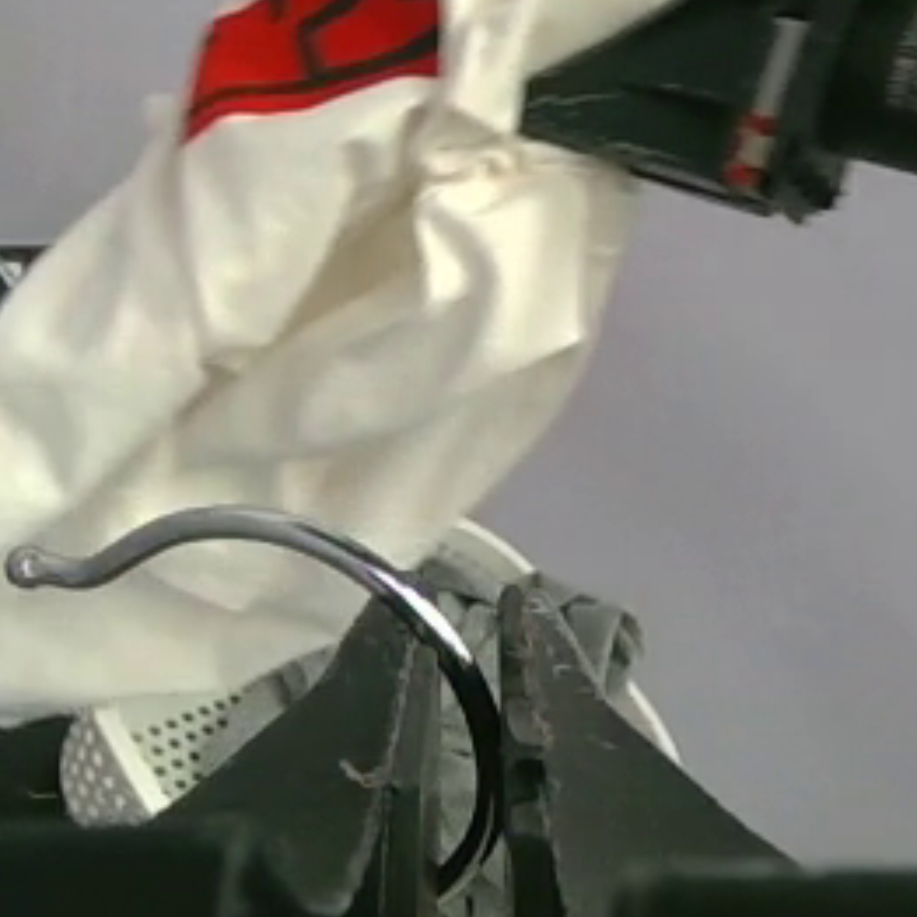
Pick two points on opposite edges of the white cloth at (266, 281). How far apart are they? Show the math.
Real span ≈ 15.5 cm
Edges: (119, 187), (527, 447)
Apparent span = √((527 - 119)² + (447 - 187)²) = 484 px
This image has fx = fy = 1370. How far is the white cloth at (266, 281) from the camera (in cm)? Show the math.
Depth = focal length × real span / apparent span = 1370 × 15.5 / 484 = 43.9 cm
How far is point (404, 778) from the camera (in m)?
0.089
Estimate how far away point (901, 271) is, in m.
0.831
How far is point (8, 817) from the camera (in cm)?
61.3
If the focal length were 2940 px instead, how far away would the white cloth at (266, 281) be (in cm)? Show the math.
Depth = focal length × real span / apparent span = 2940 × 15.5 / 484 = 94.2 cm
